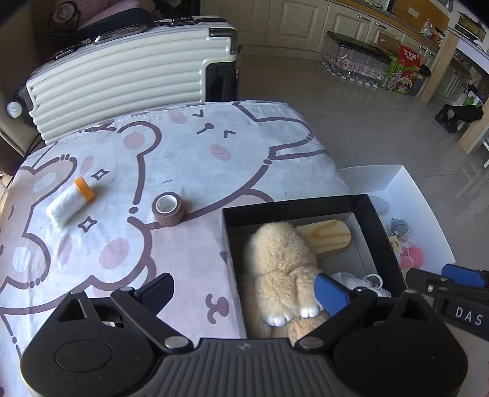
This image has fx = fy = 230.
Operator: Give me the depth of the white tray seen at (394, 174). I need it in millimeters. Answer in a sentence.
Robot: The white tray seen at (394, 174) sits 549 mm from the camera.
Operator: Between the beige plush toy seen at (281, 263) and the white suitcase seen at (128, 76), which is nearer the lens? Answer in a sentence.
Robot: Measured from the camera, the closer of the white suitcase seen at (128, 76) and the beige plush toy seen at (281, 263) is the beige plush toy.
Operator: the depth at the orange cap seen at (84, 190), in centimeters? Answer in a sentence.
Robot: In camera coordinates, the orange cap seen at (84, 190) has a depth of 29.1 cm.
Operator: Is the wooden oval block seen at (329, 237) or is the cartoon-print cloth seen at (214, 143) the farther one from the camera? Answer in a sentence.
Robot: Between the wooden oval block seen at (329, 237) and the cartoon-print cloth seen at (214, 143), the more distant from the lens is the cartoon-print cloth.
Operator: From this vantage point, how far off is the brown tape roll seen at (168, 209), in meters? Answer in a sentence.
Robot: From where the picture was taken, the brown tape roll seen at (168, 209) is about 0.303 m away.
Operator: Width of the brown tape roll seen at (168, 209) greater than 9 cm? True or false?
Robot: False.
